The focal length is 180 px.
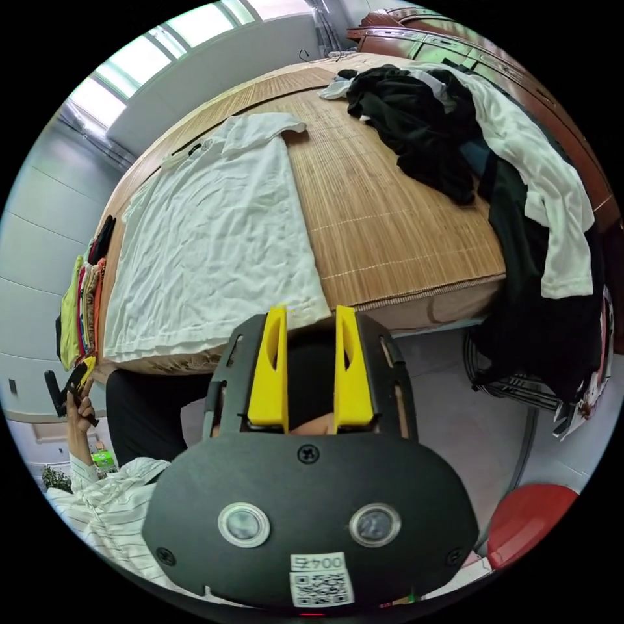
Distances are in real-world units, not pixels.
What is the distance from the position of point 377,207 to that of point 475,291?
0.633 ft

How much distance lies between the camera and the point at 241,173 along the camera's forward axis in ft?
0.995

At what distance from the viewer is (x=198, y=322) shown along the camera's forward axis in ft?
0.892

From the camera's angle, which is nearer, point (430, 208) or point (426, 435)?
point (430, 208)

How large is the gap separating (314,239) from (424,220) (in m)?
0.169

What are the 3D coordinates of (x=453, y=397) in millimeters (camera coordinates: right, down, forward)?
(714, 413, 702)

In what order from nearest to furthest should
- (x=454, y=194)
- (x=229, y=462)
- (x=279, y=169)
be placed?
(x=229, y=462)
(x=454, y=194)
(x=279, y=169)

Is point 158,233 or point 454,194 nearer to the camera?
point 454,194

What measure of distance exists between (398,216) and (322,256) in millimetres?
130

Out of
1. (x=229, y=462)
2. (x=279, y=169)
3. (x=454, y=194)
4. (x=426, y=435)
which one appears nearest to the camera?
(x=229, y=462)

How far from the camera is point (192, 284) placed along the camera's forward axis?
0.938 ft

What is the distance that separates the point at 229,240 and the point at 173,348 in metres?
0.221

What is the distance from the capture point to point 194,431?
0.979 metres

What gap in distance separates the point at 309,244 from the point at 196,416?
1.357 meters

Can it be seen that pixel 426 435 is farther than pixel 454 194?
Yes

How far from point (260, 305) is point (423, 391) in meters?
0.885

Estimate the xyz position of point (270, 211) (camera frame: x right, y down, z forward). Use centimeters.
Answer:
(-7.0, -17.3, 26.7)

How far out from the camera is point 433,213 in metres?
0.214

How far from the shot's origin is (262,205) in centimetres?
27.3

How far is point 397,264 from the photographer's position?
216 mm

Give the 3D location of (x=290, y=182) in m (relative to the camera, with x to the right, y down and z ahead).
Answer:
(-0.040, -0.234, 0.267)

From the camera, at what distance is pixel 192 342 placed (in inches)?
10.41
